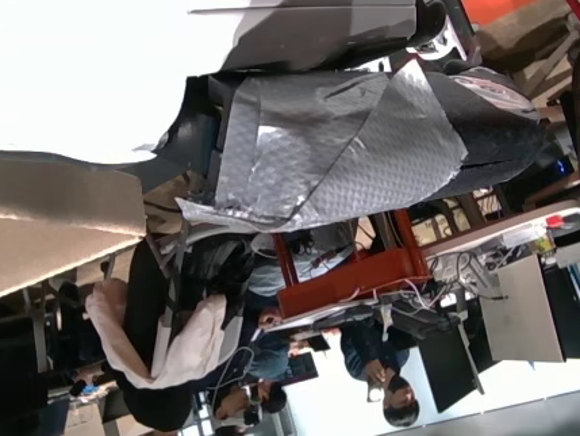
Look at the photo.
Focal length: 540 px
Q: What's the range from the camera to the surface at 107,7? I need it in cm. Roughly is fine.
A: The surface at 107,7 sits about 10cm away.
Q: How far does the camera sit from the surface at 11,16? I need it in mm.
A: Its depth is about 91mm.
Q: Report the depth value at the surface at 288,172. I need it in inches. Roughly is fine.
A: I'd say 5in.
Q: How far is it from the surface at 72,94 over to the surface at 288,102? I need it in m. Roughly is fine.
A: The distance is about 0.05m.
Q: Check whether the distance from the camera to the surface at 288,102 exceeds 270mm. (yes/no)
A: No.
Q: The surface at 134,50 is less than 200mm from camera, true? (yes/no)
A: Yes.
